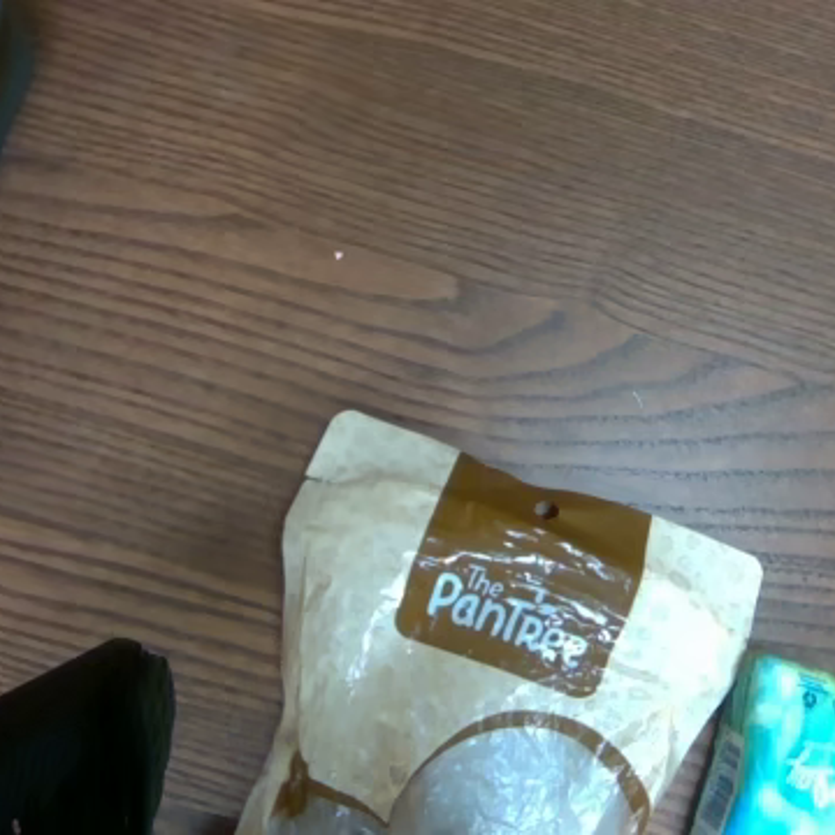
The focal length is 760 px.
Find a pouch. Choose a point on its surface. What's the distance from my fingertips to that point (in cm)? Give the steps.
Where the fingertips would meet: pixel (517, 685), depth ≈ 9.5 cm
Pouch: pixel (502, 578), depth ≈ 23.0 cm
Forward = object depth - fingertip depth = 23.0 - 9.5 = 13.5 cm
Right of the fingertips ≈ -0.6 cm
Down from the fingertips ≈ 1.5 cm
Total distance = √(forward² + right² + down²) = √(13.5² + (-0.6)² + 1.5²) = 13.6 cm
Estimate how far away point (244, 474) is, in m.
0.25
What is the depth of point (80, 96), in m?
0.27
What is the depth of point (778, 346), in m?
0.28
